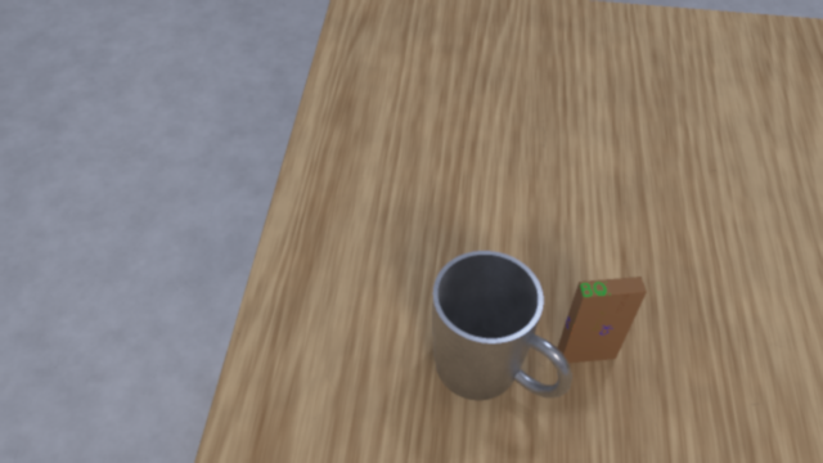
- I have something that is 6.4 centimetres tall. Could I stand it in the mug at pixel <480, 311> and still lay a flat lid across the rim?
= yes
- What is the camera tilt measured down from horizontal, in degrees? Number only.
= 52
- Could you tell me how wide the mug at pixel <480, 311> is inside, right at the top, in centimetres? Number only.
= 7.1
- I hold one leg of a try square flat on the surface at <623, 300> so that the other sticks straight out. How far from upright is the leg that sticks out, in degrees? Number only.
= 89
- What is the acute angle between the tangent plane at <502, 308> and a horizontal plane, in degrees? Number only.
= 86
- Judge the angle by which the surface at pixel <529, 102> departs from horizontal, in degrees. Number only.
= 0
